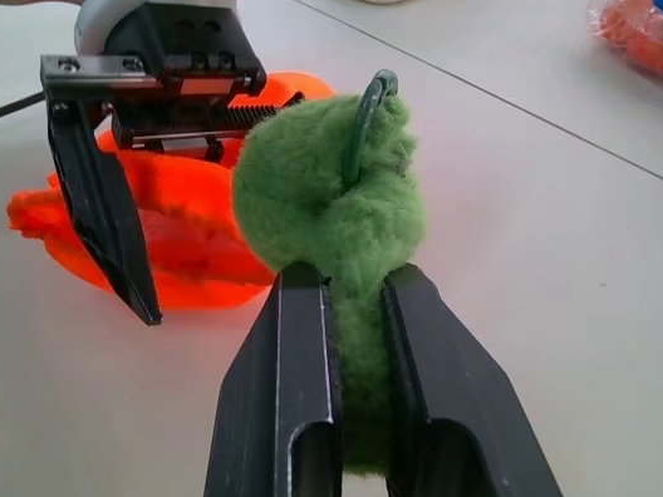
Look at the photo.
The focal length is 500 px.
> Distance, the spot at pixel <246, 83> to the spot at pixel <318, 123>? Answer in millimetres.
Approximately 91 millimetres
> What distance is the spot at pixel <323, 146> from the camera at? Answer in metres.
Approximately 0.093 metres
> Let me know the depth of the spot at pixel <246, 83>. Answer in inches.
Approximately 6.9 inches
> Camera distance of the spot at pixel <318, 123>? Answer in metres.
Approximately 0.095 metres
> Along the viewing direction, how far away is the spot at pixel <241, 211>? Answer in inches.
Approximately 4.1 inches
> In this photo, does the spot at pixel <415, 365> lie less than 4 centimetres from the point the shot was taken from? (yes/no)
No
